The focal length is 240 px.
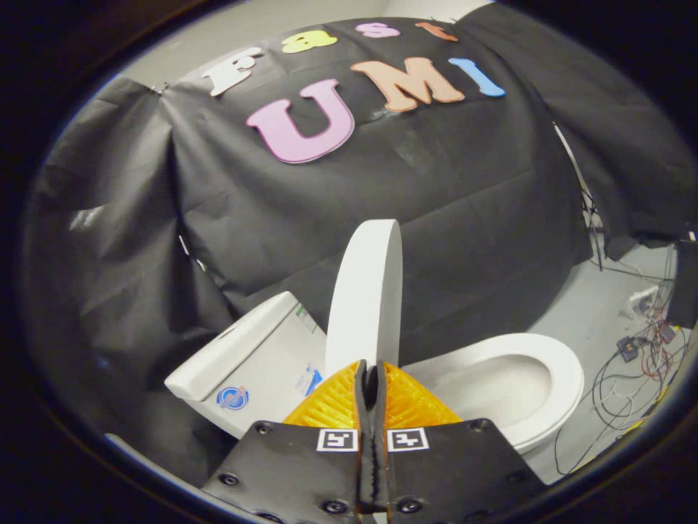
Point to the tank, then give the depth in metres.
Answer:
[246,349], 0.289 metres

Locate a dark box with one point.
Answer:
(692,279)

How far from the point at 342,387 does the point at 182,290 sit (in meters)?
0.554

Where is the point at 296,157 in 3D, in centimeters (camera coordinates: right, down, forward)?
(-15.5, -33.5, 60.2)

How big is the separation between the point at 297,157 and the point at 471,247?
587 mm

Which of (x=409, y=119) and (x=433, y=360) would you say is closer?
(x=433, y=360)

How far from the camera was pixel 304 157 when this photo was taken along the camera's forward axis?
0.601 meters

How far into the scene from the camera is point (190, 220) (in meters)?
0.616

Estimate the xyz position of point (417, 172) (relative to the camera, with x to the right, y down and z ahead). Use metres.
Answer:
(0.186, -0.293, 0.608)

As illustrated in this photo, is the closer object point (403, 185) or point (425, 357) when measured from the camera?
point (403, 185)

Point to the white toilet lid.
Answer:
(366,291)

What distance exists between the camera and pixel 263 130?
581mm

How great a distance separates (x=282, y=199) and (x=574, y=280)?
4.261ft

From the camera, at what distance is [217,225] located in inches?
24.87

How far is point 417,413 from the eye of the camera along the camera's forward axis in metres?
0.078

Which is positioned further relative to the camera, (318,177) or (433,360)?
(318,177)

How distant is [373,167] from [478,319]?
0.637 metres

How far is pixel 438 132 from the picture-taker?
23.01 inches

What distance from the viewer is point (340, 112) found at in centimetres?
56.1

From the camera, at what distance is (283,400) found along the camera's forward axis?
11.05 inches
